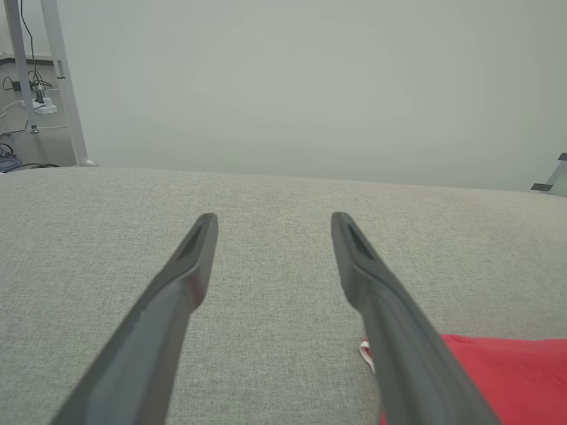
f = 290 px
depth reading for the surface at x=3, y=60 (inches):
71.4
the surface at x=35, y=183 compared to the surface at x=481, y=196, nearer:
surface at x=35, y=183
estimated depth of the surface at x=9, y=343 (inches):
7.0
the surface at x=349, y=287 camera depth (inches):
3.4
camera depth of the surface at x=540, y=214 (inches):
18.4
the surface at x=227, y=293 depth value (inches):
9.4
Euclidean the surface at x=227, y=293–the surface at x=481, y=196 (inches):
18.3
